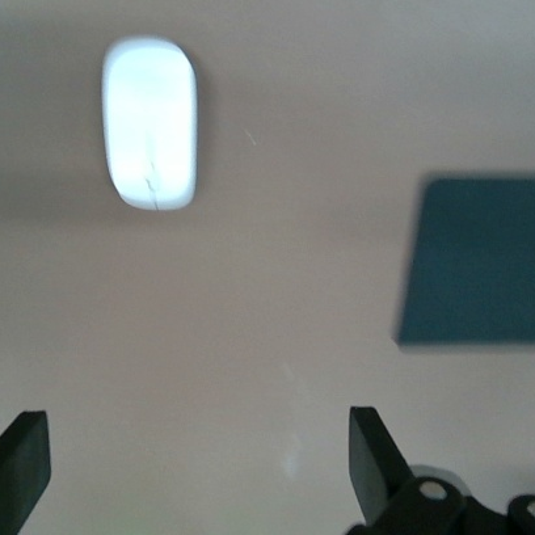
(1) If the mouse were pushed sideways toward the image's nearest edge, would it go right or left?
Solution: left
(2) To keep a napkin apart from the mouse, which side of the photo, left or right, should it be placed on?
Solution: right
